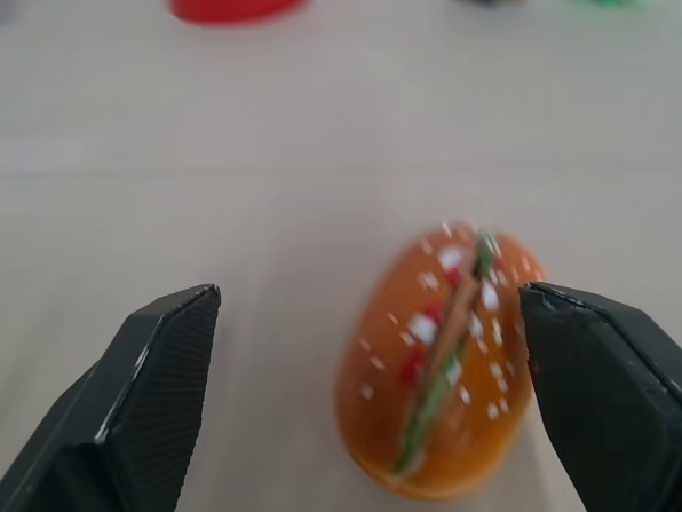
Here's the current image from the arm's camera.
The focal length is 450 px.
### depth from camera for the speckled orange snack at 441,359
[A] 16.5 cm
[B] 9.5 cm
[B] 9.5 cm

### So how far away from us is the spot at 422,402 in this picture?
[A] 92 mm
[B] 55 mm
[A] 92 mm

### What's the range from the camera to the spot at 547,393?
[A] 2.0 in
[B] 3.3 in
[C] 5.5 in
[B] 3.3 in

